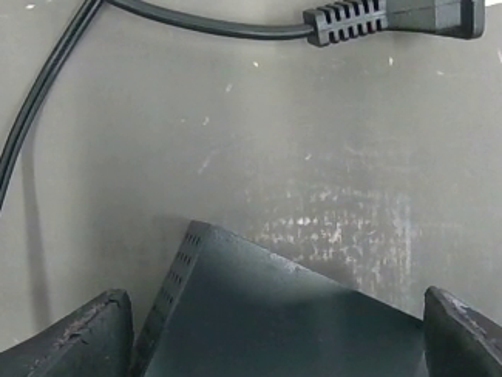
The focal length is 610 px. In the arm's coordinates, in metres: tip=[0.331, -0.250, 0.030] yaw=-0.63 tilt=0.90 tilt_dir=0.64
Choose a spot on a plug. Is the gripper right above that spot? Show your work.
Plug: pixel (442, 0)
Spot straight below the gripper: (280, 307)
Offset right in the picture ≈ 0.039 m
Offset up in the picture ≈ 0.075 m
Picture right, in the arm's axes = (cos(yaw), sin(yaw)) = (cos(-0.63), sin(-0.63)) = (0.808, -0.589)
Picture up, in the arm's axes = (-sin(yaw), cos(yaw)) = (0.589, 0.808)
Move = offset right × picture right + offset up × picture up = 0.039 × (0.808, -0.589) + 0.075 × (0.589, 0.808) = (0.076, 0.038) m
Target = tip + move = (0.331, -0.250) + (0.076, 0.038) = (0.407, -0.212) m
Length of the move = √(0.076² + 0.038²) = 0.085 m
Lined up (within 0.02 m)? 0.085 ≥ 0.02, so no
